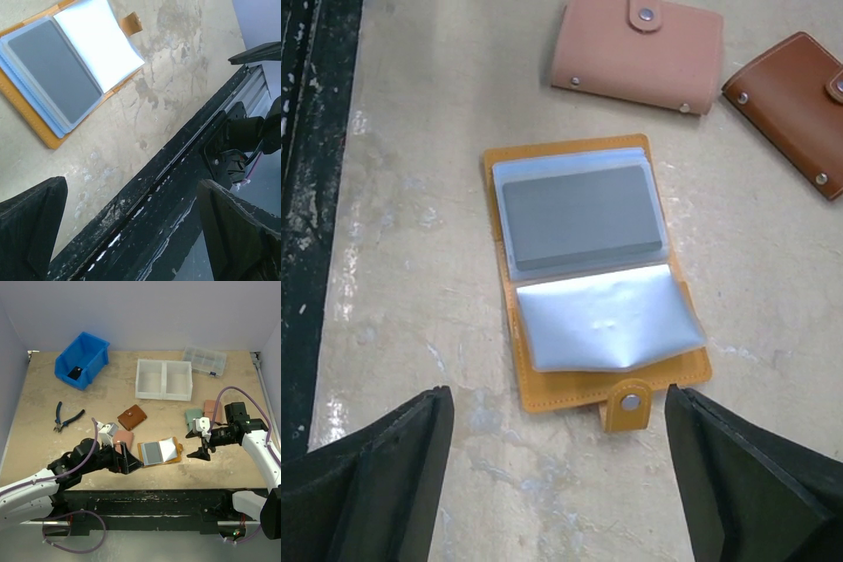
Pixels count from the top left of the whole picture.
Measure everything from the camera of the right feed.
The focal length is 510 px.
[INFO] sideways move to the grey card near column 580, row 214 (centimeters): right by 1.2
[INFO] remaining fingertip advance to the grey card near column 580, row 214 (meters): 0.162
